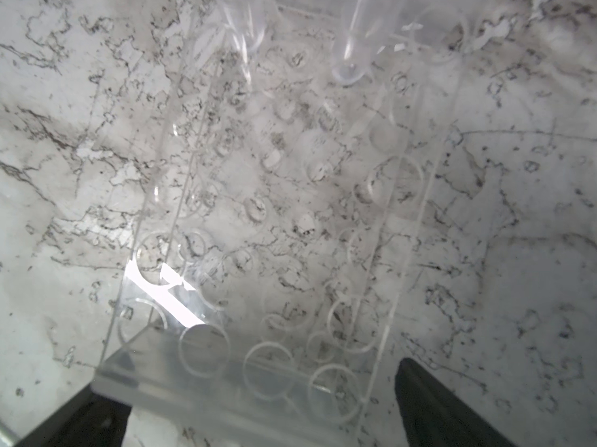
> Tell me the distance from the viewpoint to the surface at <481, 135>. (Unit: cm)
The camera is separated from the surface at <481, 135> by 11.2 centimeters.
> Please determine how far apart the surface at <377, 348> and the surface at <369, 218> are. (Unit: cm)
The straight-line distance between the surface at <377, 348> and the surface at <369, 218> is 4.8 centimeters.
> Report the depth value at the surface at <377, 348>. (Unit: cm)
From the viewpoint of this photo, the surface at <377, 348> is 11.2 centimeters away.
> Could you estimate how far the surface at <315, 436> is from the camera, in cm?
The distance between the lens and the surface at <315, 436> is 11.1 centimeters.
